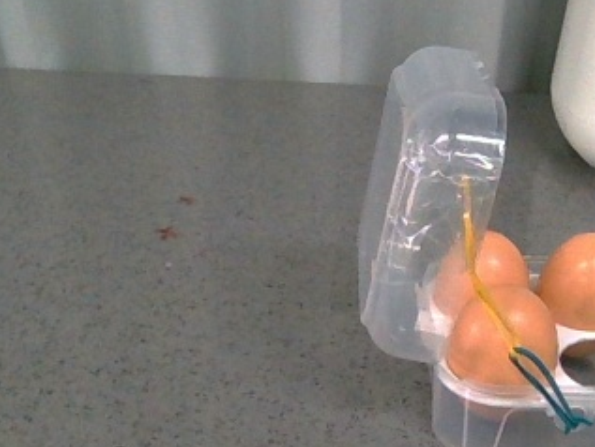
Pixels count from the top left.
depth reading for point (267, 348): 34.8 cm
point (442, 158) depth from viewpoint: 23.2 cm
point (342, 138) observed depth: 63.8 cm
deeper of point (274, 427) and point (231, 209): point (231, 209)
point (74, 320) depth value: 37.3 cm
sensor-to-point (23, 190) distance: 52.0 cm
range point (267, 348) to point (231, 209): 16.2 cm
point (342, 138)–point (274, 427) distance: 37.6 cm
